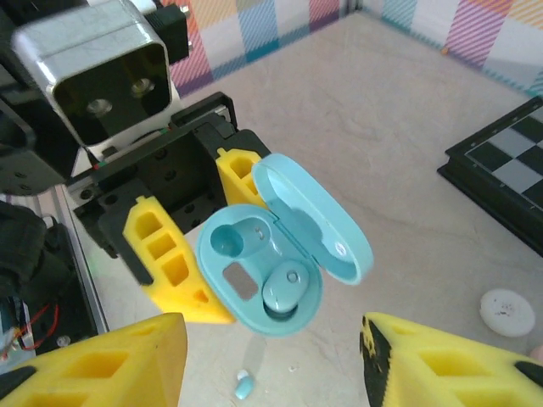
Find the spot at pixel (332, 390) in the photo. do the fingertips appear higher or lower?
higher
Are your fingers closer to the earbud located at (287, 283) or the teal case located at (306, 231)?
the earbud
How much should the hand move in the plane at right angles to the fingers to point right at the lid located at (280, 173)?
right 3 mm, up 30 mm
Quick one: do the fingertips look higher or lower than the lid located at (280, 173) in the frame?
lower
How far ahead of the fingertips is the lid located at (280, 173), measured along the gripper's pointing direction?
44 mm
